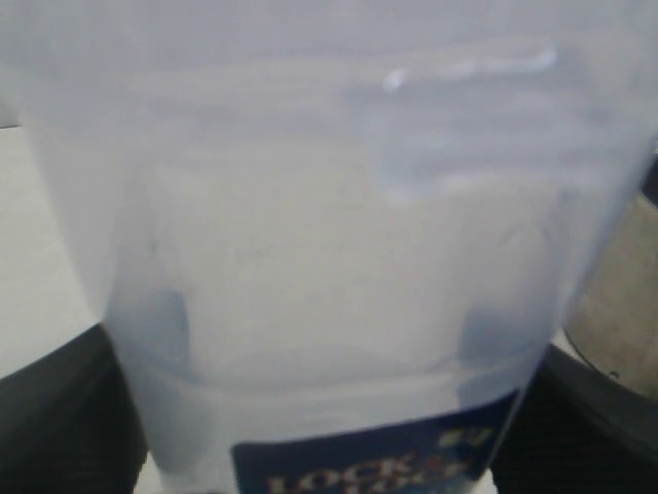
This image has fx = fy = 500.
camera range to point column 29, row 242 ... 27 cm
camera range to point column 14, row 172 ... 32 cm
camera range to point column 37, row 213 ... 29 cm
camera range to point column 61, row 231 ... 28 cm
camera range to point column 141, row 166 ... 25 cm
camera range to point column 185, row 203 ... 25 cm
